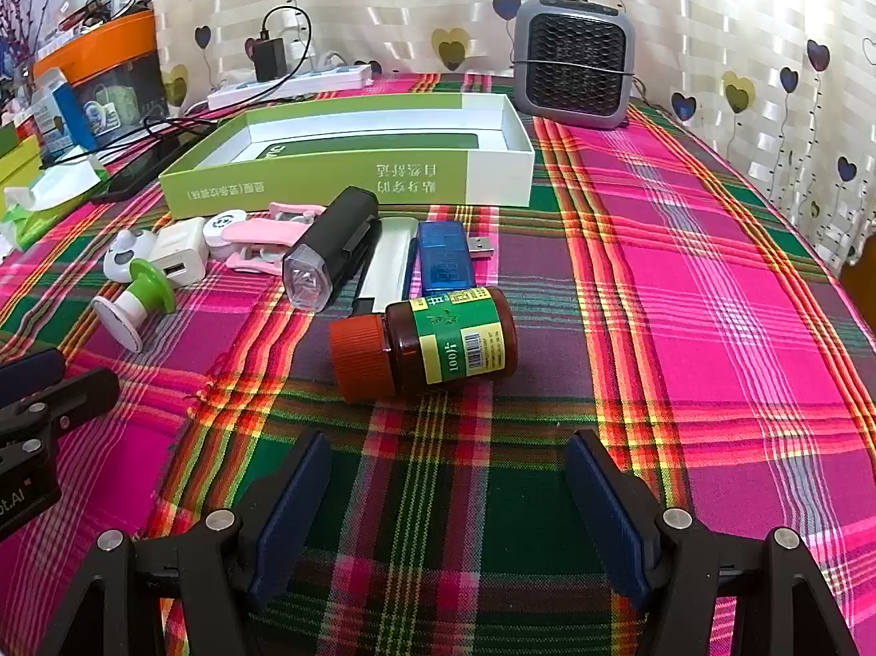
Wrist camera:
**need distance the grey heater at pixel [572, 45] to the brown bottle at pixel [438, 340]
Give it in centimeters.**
34.4 cm

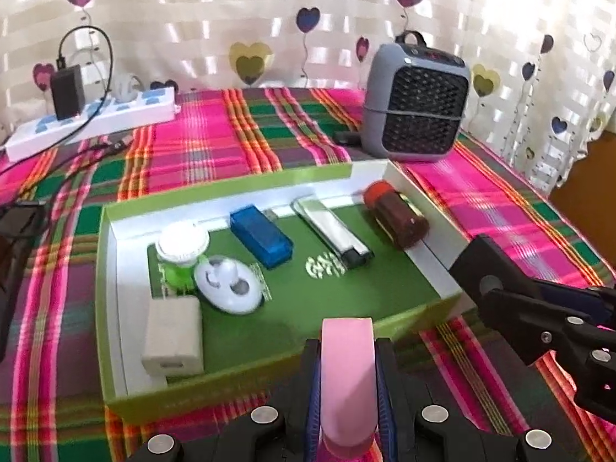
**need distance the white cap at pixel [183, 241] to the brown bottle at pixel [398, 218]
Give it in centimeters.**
15.0 cm

